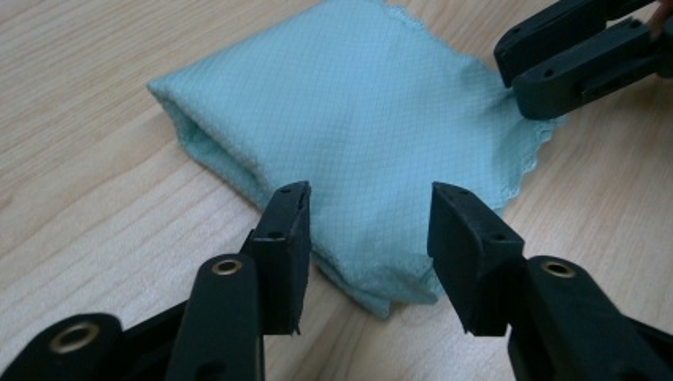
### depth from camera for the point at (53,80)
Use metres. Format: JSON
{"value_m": 0.143}

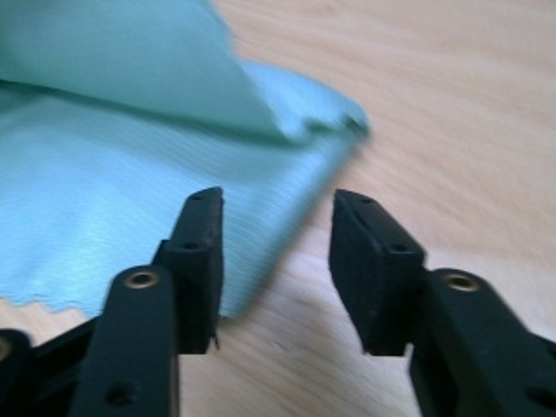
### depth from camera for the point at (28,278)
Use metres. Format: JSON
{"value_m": 0.124}

